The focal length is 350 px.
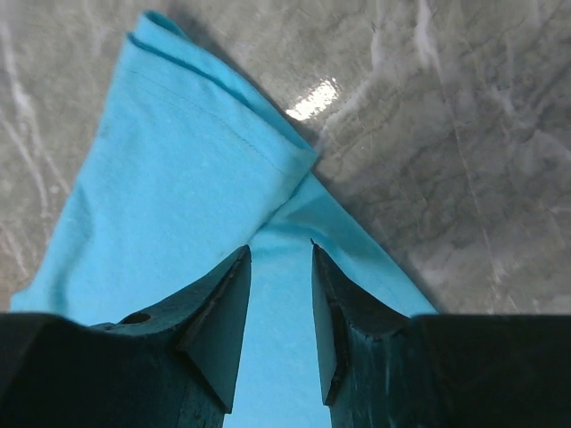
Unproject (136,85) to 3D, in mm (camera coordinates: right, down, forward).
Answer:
(-68, -56, 153)

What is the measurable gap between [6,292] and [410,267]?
35.0cm

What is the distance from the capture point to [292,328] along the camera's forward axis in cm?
19.0

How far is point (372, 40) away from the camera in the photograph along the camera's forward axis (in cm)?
12.0

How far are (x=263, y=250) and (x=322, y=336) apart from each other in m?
0.073

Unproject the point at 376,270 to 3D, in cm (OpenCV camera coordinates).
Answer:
(3.7, 2.6, 15.4)

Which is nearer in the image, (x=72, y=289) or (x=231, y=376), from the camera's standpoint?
(x=231, y=376)

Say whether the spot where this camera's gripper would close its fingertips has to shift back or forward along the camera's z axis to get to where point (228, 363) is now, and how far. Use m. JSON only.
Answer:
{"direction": "back", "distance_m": 0.042}

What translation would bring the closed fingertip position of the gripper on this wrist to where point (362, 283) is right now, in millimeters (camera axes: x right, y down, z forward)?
(37, 14, 10)

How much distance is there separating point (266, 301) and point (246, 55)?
4.79 inches

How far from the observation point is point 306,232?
6.22 inches

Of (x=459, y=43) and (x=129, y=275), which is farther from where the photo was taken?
(x=129, y=275)

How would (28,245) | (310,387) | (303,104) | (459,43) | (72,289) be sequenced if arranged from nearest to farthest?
1. (459,43)
2. (303,104)
3. (310,387)
4. (72,289)
5. (28,245)

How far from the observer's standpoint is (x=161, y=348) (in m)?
0.054

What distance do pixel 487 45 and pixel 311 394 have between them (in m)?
0.195

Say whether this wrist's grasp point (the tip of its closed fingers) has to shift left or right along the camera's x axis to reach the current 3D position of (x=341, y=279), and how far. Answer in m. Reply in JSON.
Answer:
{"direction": "right", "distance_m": 0.020}

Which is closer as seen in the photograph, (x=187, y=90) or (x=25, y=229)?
(x=187, y=90)

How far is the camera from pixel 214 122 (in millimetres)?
150

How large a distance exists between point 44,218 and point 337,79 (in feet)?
0.741

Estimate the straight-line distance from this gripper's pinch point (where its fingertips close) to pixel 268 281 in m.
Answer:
0.038

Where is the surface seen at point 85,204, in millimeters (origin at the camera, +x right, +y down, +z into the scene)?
(-122, -4, 204)

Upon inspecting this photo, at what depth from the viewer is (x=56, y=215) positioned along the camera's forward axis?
23.4 cm

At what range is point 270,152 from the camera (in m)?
0.144

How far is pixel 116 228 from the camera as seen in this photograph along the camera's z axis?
0.206 meters

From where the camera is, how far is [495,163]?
4.75 inches

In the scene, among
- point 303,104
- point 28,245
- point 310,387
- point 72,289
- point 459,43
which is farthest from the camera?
point 28,245

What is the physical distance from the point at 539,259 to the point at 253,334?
0.484 ft
